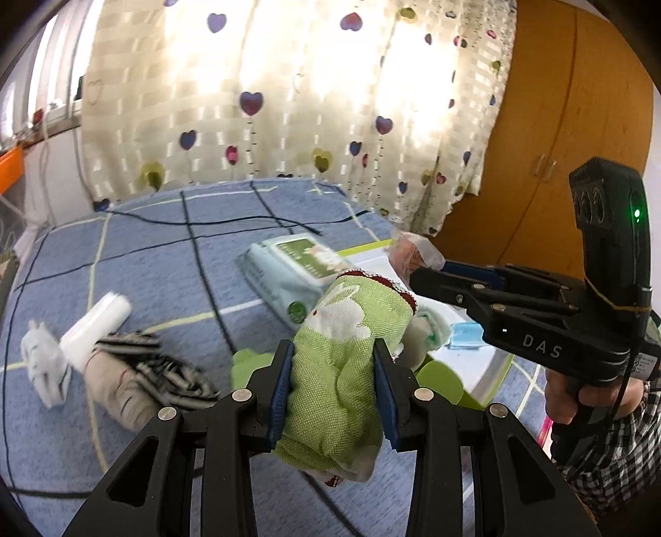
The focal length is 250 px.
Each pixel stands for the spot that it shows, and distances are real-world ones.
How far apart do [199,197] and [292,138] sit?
0.889ft

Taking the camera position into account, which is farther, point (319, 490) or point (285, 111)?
point (285, 111)

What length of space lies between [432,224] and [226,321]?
38.72 inches

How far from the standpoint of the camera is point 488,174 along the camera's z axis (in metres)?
0.842

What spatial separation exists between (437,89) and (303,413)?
96.4cm

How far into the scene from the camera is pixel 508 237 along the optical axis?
2.744 feet

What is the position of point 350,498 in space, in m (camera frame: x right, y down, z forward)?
(0.017, 0.177, 0.150)

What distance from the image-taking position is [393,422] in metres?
0.068

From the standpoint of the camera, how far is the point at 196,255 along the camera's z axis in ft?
1.079

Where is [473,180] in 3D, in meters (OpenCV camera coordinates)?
(0.602, -0.422, 0.886)

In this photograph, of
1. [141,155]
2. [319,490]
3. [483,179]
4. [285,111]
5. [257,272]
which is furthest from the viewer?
[483,179]

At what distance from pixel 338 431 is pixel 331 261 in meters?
0.212

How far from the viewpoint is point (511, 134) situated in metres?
0.695

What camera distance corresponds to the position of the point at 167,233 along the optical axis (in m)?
0.354

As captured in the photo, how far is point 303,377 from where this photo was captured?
0.097 m

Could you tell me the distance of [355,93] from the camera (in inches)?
20.99

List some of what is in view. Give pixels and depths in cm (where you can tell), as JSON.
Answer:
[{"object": "wooden wardrobe", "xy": [549, 124]}, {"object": "blue bedspread", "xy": [165, 269], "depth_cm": 29.2}, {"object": "white roll", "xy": [99, 326]}]

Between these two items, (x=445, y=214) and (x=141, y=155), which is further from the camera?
(x=445, y=214)
